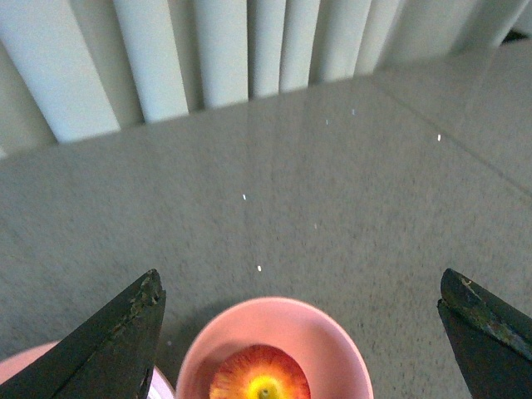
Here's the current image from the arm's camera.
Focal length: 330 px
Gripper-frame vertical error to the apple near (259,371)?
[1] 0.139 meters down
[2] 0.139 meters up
1
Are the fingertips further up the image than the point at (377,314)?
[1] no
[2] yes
2
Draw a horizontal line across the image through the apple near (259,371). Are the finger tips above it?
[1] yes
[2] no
1
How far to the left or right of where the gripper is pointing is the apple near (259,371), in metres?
0.013 meters left
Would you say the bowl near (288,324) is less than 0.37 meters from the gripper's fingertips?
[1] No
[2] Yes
2
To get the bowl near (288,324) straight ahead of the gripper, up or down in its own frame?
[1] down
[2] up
1
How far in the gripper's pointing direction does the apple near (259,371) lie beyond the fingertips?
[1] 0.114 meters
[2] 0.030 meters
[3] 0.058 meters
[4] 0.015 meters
3
